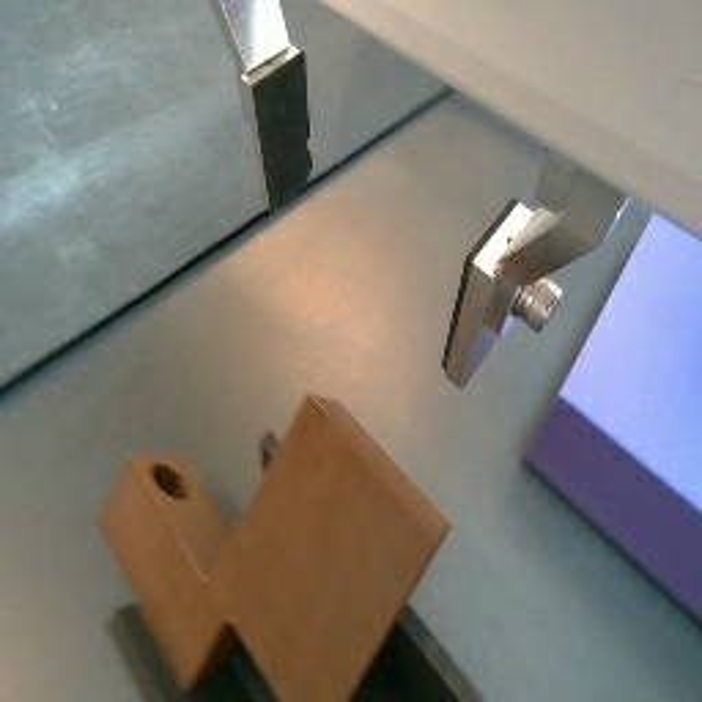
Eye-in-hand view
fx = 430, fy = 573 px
<question>how far away is the surface at (237, 385) from the surface at (272, 182)</question>
<answer>5.4in.</answer>
<question>how far away is the surface at (253, 176) from the surface at (352, 522)</question>
<answer>10.0in.</answer>
<question>how far away is the surface at (250, 204) from the surface at (508, 335)</question>
<answer>8.3in.</answer>
<question>Depth reading at the surface at (253, 176)?</question>
<answer>13.4in.</answer>
<question>Distance from camera: which is greater, the surface at (237, 385) or the surface at (451, 237)?</question>
<answer>The surface at (451, 237).</answer>
<question>which is nearer, the surface at (508, 335) or the surface at (352, 522)</question>
<answer>The surface at (352, 522).</answer>
